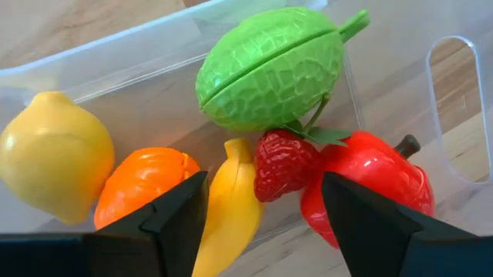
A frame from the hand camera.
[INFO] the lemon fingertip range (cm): 9
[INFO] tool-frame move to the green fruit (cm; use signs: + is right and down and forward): (0, -5, 0)
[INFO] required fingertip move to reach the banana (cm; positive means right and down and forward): (-2, 2, 1)
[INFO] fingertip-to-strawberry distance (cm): 1
